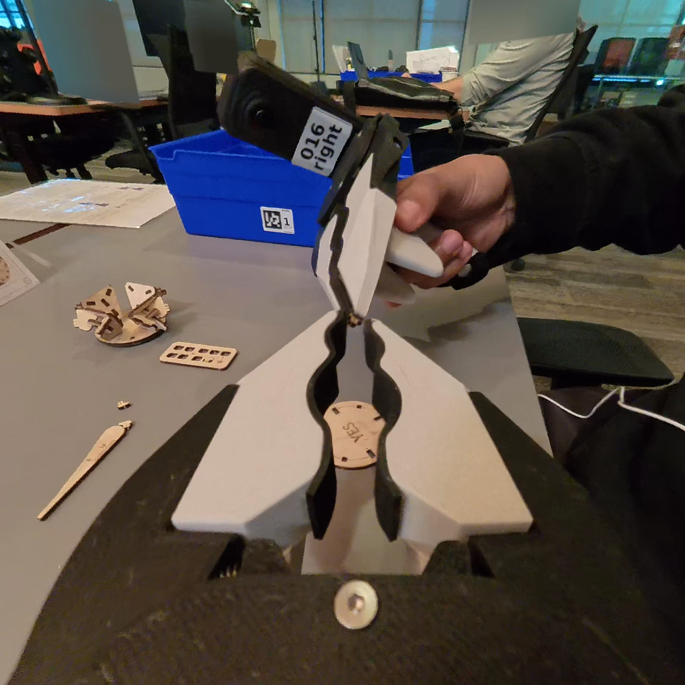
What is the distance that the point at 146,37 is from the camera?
510.5cm

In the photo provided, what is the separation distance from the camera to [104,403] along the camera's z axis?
25.2 centimetres

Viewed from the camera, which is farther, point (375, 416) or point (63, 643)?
point (375, 416)

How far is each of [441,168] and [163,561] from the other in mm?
238

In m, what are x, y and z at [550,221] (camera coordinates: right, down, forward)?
(0.158, -0.091, 0.271)

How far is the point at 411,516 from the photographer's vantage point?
2.69 inches

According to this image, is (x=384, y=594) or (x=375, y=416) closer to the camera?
(x=384, y=594)

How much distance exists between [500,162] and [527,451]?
24.1 cm

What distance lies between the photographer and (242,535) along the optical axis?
6.3 centimetres

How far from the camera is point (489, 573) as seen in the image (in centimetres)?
5.6

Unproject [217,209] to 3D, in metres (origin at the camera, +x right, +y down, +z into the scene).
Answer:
(-0.151, -0.163, 0.467)

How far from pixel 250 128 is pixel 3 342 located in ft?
0.858

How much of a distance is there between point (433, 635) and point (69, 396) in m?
0.288

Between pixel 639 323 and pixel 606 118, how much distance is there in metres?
1.744

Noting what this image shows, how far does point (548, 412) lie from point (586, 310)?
1672 mm

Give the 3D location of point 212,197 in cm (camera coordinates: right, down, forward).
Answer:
(-15.4, -17.4, 45.8)

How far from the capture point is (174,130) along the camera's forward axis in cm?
197.5

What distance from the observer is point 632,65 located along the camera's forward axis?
436.0cm

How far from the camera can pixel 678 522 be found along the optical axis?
16.1cm

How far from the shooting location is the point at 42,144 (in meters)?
2.057
